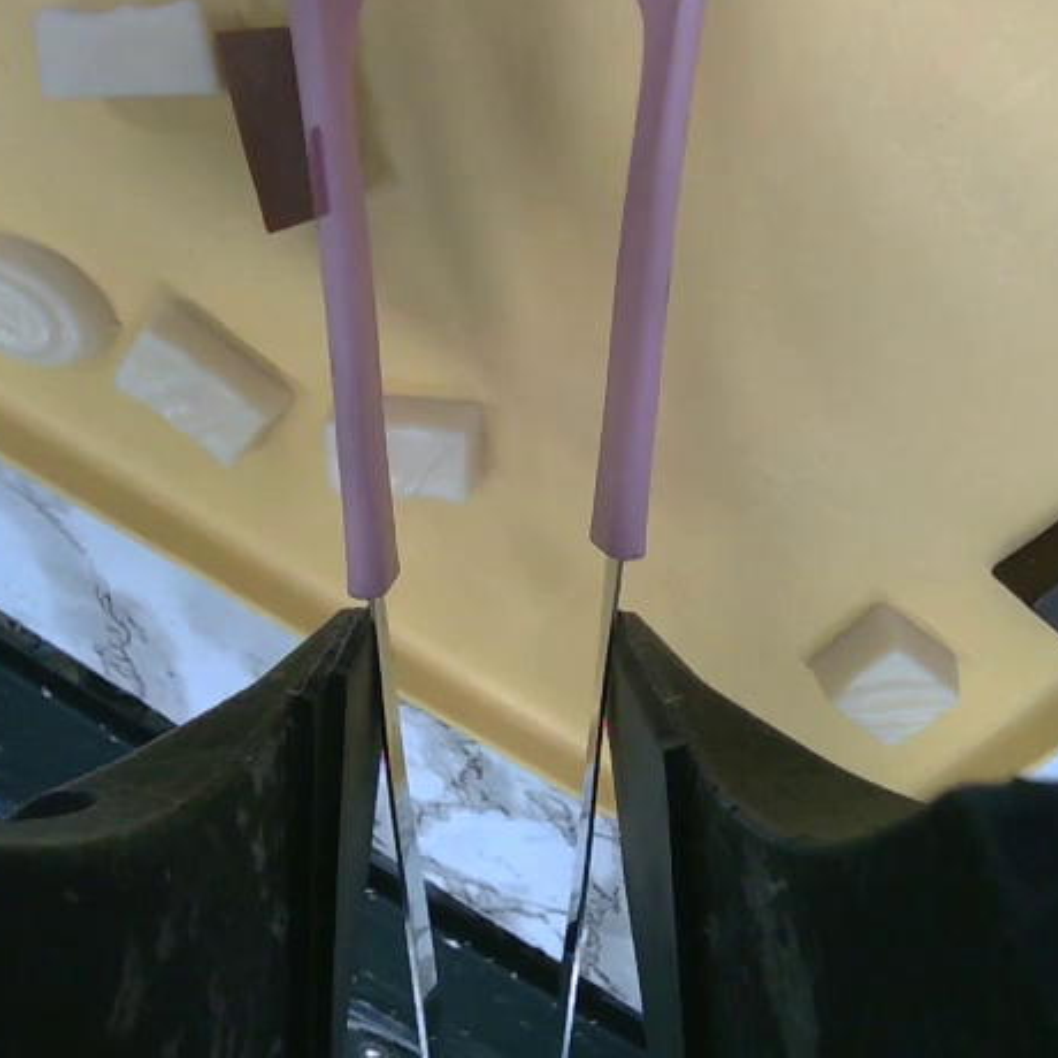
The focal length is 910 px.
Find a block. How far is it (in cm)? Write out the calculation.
Pixel: (884, 672)
Edges: (846, 631), (934, 719)
Span in pixels = √((934 − 846)² + (719 − 631)²) = 124 px
Real span ≈ 2.9 cm
Depth = focal length × real span / span in pixels = 910 × 2.9 / 124 = 21.3 cm
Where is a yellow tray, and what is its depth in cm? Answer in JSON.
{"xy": [971, 185], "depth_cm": 17.3}
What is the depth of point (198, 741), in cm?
9.0
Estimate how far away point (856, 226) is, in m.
0.18
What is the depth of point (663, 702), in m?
0.10
